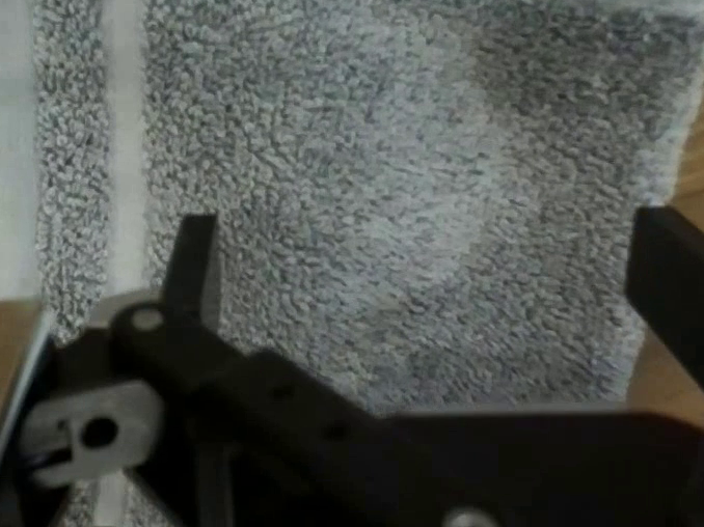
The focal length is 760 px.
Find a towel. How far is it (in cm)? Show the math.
Pixel: (416, 105)
Endpoints: (28, 148), (661, 200)
Span in the image = sqrt((661 - 28)^2 + (200 - 148)^2) = 635 px
True span: about 17.5 cm
Depth = focal length * true span / span in the image = 760 * 17.5 / 635 = 20.9 cm
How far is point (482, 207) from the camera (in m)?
0.213
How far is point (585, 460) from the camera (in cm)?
9.1
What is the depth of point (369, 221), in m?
0.212
